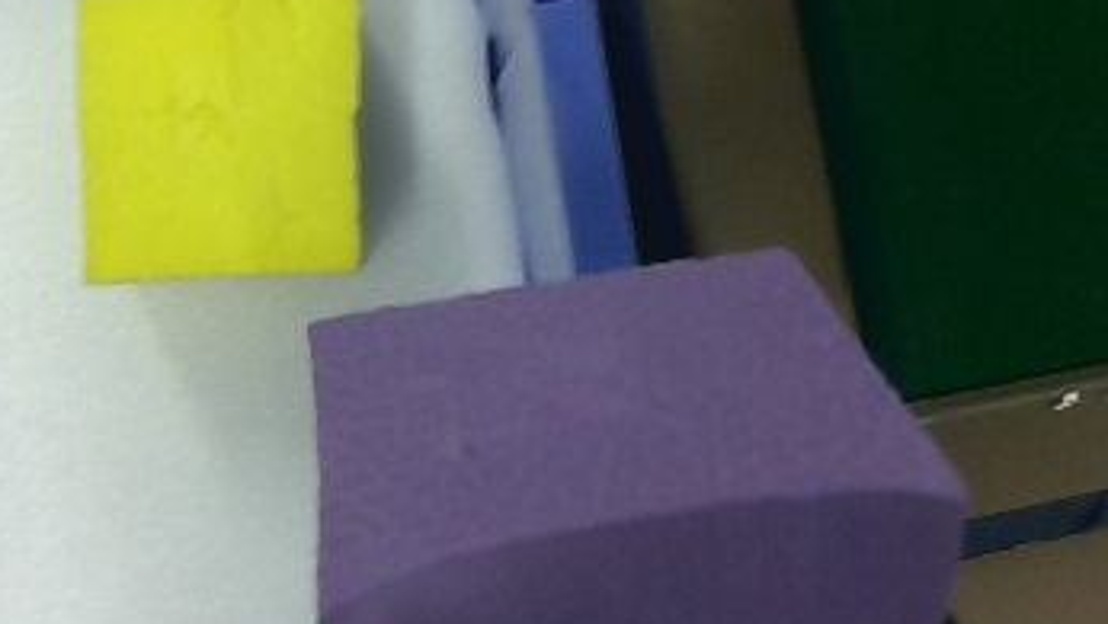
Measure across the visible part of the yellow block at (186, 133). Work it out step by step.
Physical size: about 5.8 cm
Edge pixels: (81, 138), (353, 126)
Size in the image = sqrt((353 - 81)^2 + (138 - 126)^2) = 272 px
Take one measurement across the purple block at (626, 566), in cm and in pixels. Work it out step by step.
Physical size: about 5.3 cm
Edge pixels: (320, 578), (954, 554)
Size in the image = sqrt((954 - 320)^2 + (578 - 554)^2) = 634 px
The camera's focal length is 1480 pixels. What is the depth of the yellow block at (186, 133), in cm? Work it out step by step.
Distance from the camera = focal length * physical size / size in the image = 1480 * 5.8 / 272 = 31.6 cm
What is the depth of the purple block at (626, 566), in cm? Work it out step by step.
Distance from the camera = focal length * physical size / size in the image = 1480 * 5.3 / 634 = 12.4 cm
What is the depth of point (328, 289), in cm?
37.5
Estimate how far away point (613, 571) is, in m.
0.122
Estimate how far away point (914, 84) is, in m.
0.343
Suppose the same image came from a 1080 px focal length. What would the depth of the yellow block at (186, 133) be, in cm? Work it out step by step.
Distance from the camera = focal length * physical size / size in the image = 1080 * 5.8 / 272 = 23.0 cm
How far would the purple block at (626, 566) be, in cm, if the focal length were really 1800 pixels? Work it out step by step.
Distance from the camera = focal length * physical size / size in the image = 1800 * 5.3 / 634 = 15.0 cm
